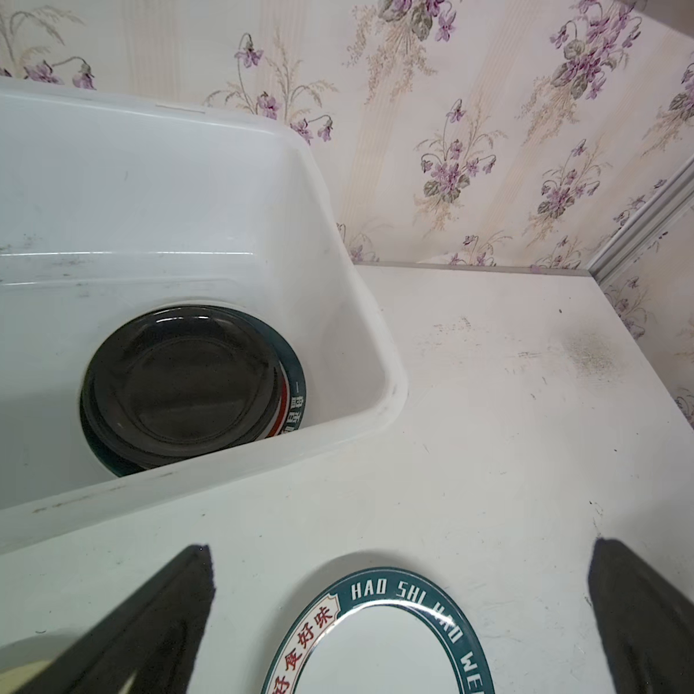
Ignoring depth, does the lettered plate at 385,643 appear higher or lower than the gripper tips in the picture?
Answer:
lower
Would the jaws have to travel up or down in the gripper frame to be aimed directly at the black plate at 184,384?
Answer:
down
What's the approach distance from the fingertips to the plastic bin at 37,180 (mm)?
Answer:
285
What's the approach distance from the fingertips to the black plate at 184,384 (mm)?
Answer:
226
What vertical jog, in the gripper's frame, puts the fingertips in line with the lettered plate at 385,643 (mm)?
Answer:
247 down
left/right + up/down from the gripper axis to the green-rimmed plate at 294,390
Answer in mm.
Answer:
107 to the left and 120 down
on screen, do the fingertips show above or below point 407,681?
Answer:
above
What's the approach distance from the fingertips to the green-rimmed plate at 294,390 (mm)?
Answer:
252
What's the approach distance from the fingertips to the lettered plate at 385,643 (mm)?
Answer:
110
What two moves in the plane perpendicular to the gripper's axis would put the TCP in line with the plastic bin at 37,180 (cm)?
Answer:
30.8 to the left and 5.5 up
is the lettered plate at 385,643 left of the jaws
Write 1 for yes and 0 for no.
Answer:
1
